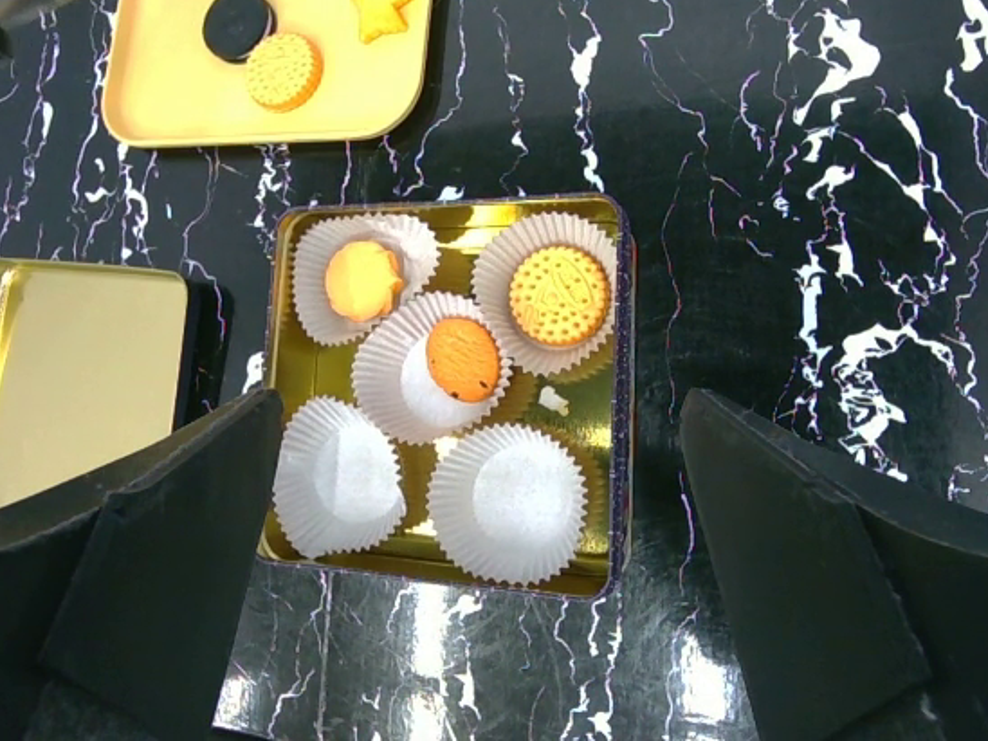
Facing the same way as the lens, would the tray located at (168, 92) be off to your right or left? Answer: left
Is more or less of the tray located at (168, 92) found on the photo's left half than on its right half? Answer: more
